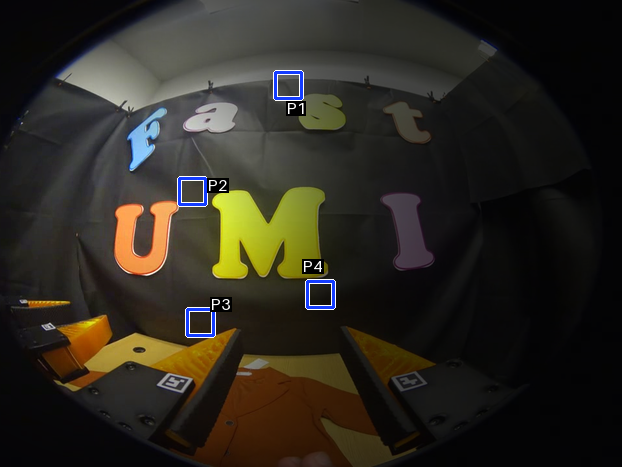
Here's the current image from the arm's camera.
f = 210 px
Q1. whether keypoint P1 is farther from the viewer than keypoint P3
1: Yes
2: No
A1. 1

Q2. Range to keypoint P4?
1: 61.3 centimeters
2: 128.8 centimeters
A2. 1

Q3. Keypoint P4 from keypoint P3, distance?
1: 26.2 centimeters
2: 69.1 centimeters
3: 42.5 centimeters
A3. 3

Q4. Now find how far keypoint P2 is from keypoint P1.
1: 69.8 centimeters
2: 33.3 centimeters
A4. 1

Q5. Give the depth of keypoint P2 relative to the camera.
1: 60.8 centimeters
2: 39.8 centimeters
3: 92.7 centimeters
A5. 1

